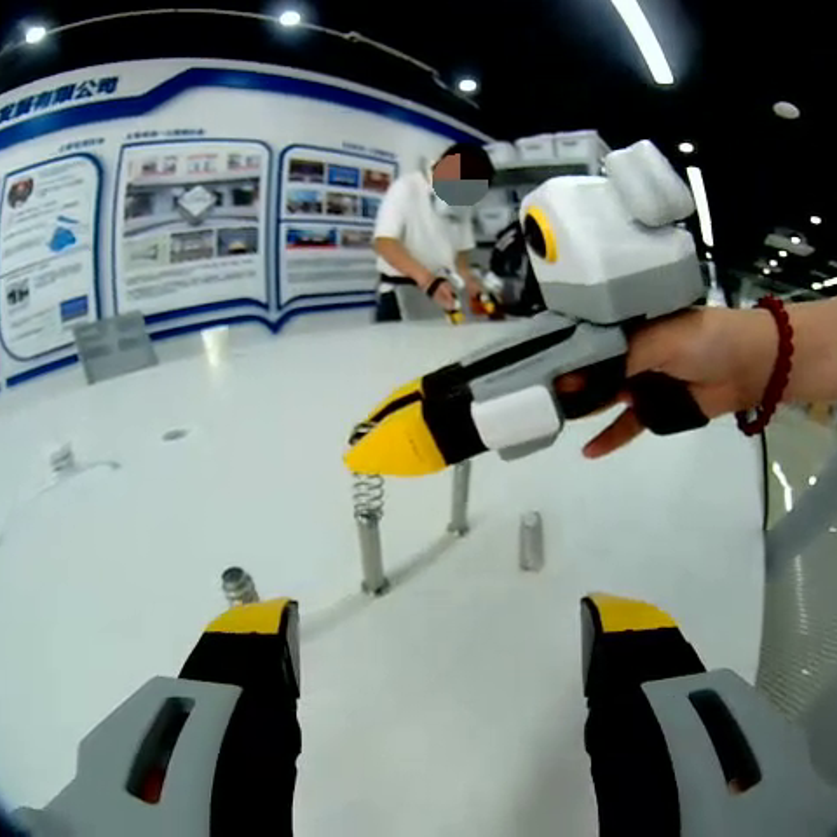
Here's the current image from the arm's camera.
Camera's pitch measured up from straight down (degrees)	68°
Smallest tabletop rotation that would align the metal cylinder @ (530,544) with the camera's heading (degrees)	12°
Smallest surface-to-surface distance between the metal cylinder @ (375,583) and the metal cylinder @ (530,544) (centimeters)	8.8 cm
